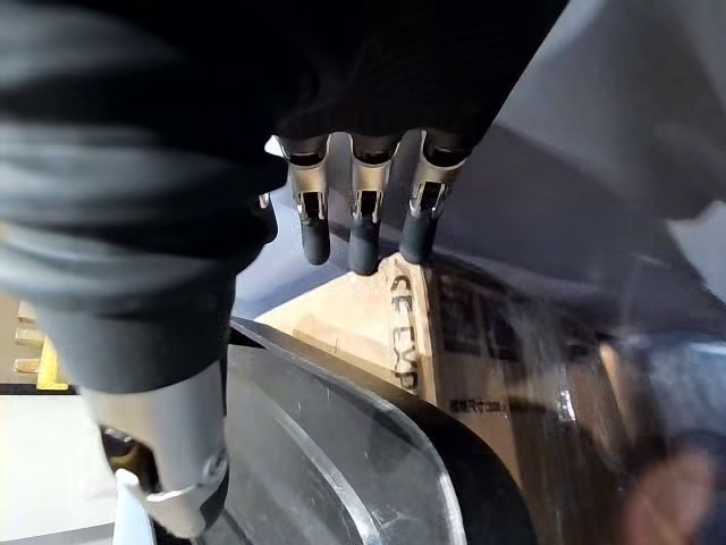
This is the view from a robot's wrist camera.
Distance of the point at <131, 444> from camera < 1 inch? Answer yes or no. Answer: No
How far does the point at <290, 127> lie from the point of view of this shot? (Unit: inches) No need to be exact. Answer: 3 inches
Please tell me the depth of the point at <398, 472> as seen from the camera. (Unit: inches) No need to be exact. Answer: 4 inches
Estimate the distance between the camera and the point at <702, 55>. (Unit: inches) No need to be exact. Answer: 4 inches
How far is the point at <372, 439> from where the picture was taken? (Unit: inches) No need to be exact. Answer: 4 inches
